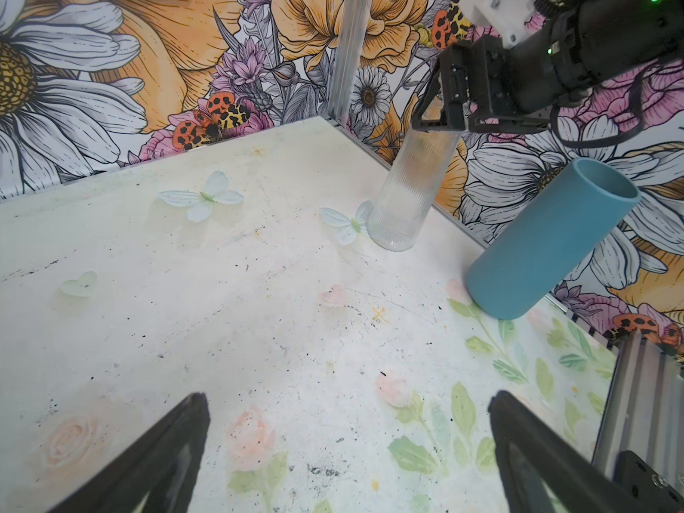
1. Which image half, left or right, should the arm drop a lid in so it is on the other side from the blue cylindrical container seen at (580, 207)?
Left
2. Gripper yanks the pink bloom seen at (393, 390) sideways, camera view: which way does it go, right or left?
Left
